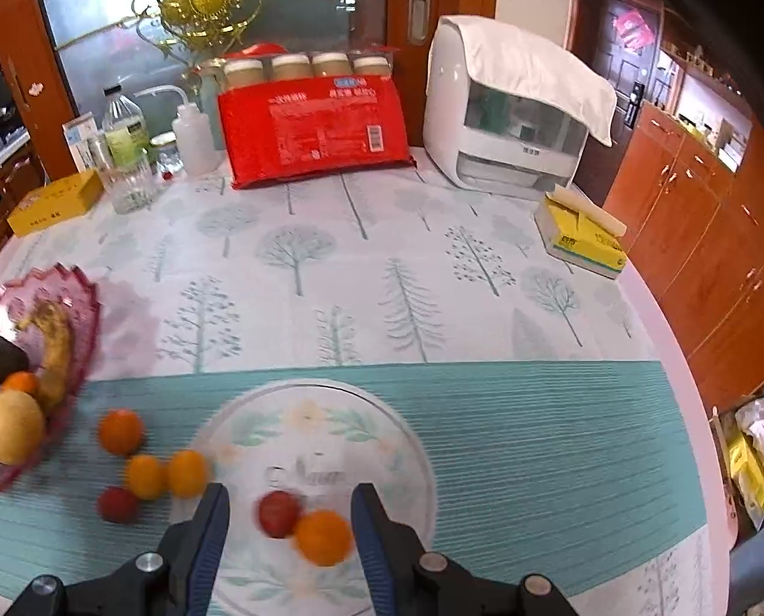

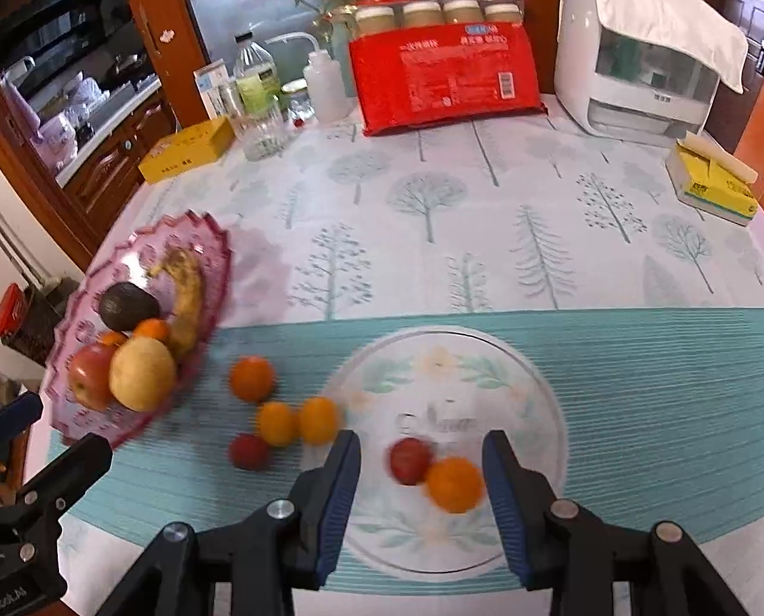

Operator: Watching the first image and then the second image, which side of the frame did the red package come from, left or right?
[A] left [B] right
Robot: A
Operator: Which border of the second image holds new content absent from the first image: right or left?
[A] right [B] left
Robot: B
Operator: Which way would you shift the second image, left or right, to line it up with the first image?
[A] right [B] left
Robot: B
